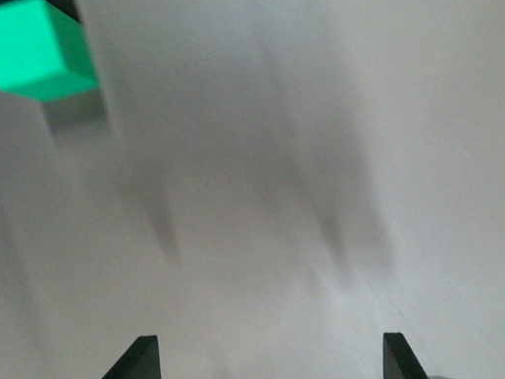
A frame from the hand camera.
need to line the fingers up with the small bright green matte cube, which way, left or right? Answer: left
How far to go forward till I'm level with the small bright green matte cube? Answer: 1.0 inches
Estimate the vertical offset, in the tool frame, from the end-effector axis to the small bright green matte cube. Answer: up 5.1 inches
